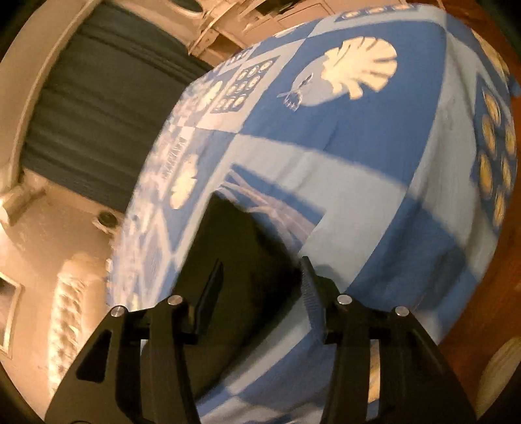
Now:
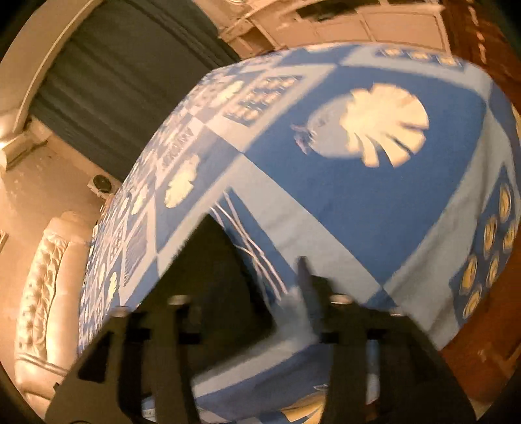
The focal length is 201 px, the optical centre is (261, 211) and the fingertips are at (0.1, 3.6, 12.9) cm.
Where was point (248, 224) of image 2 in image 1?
[259, 184]
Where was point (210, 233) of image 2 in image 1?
[219, 211]
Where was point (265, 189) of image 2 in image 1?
[267, 150]
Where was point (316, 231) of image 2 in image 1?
[327, 161]
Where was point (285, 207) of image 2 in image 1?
[291, 155]
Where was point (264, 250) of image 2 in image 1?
[281, 198]
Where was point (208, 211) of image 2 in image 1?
[213, 192]
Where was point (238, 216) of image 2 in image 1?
[247, 182]
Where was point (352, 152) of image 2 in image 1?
[337, 93]
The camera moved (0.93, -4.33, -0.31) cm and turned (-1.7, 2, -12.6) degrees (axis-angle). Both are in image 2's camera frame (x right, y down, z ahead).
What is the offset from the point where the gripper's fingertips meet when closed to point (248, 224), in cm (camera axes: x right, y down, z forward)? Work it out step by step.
In image 1: (259, 184)
Lens distortion: small
Without the rotation = (259, 184) rotated by (1.7, -2, 12.6) degrees = (259, 177)
Parallax in y = 177 - 224 = -47 px
Pixels from centre = 177 - 211 = -34 px
Depth = (focal length * move down - pixels from centre * move ahead) / parallax = (201 * (-4.33) - (-34) * (-0.31)) / (-47) = (-870.33 - 10.54) / (-47) = -880.87 / (-47) = 18.7 cm
Right of the camera = (x - centre x) * depth / focal length = (248 - 261) * 18.7 / 201 = -1.2 cm
Down from the camera = (y - centre y) * depth / focal length = (224 - 211) * 18.7 / 201 = 1.2 cm
From the fingertips = (right, down, depth) - fingertips = (-1.2, 1.2, 18.7) - (0.1, 3.6, 12.9) = (-1.3, -2.4, 5.8) cm
Would the fingertips close on that exact spot? no
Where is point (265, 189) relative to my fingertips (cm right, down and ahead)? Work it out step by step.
In image 1: (267, 150)
Lens distortion: small
Without the rotation = (267, 150) rotated by (1.7, -2, 12.6) degrees = (274, 146)
Parallax in y = 146 - 189 = -43 px
Pixels from centre = 146 - 211 = -65 px
Depth = (focal length * move down - pixels from centre * move ahead) / parallax = (201 * (-4.33) - (-65) * (-0.31)) / (-43) = (-870.33 - 20.15) / (-43) = -890.48 / (-43) = 20.7 cm
Right of the camera = (x - centre x) * depth / focal length = (265 - 261) * 20.7 / 201 = 0.4 cm
Down from the camera = (y - centre y) * depth / focal length = (189 - 211) * 20.7 / 201 = -2.3 cm
From the fingertips = (right, down, depth) - fingertips = (0.4, -2.3, 20.7) - (0.1, 3.6, 12.9) = (0.3, -5.9, 7.8) cm
Would the fingertips close on that exact spot? no
